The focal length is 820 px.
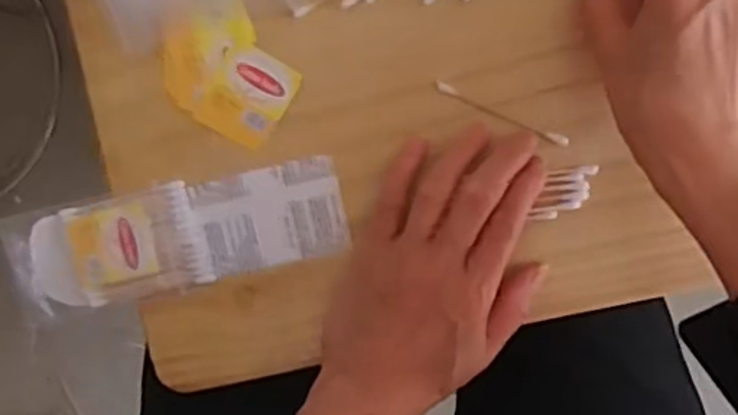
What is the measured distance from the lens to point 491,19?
42.5 cm

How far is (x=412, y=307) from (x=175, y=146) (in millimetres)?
160

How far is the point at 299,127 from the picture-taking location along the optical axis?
44.5 cm

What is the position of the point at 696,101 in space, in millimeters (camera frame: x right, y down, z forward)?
(138, -44, 347)

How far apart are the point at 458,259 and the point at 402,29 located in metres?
0.124

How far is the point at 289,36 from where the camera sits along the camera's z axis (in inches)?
17.24

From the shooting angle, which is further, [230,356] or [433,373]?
[230,356]

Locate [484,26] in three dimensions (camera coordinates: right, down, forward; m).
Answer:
(0.060, -0.093, 0.425)

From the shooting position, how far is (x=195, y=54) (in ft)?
1.439

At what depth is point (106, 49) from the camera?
0.438m

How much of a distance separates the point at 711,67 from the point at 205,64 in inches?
9.88

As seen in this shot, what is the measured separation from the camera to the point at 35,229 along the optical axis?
0.452 m

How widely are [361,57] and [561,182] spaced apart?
0.406 feet

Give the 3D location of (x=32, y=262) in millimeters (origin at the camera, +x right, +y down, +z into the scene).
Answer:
(-186, 30, 453)

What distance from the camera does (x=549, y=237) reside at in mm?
430

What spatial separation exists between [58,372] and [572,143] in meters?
0.769

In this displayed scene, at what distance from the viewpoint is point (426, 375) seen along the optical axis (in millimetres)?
409

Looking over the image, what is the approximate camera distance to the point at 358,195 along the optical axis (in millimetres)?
442

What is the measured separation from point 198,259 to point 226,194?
3.8 centimetres

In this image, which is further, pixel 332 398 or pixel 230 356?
pixel 230 356
